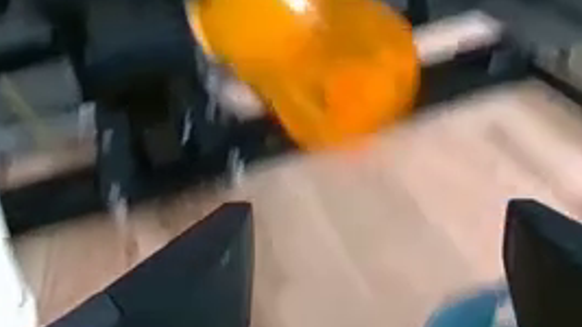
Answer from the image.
In this photo, of the surface at 44,245 and the surface at 482,299, the more distant one is the surface at 44,245.
Between the surface at 90,188 and the surface at 46,51, the lens is nearest to the surface at 90,188.
Between the surface at 325,114 and the surface at 44,245, the distance is 467 millimeters.
The vector from the surface at 46,51 to the surface at 90,188 has a length of 357 millimeters.
The photo places the surface at 506,116 at a depth of 652 millimeters.
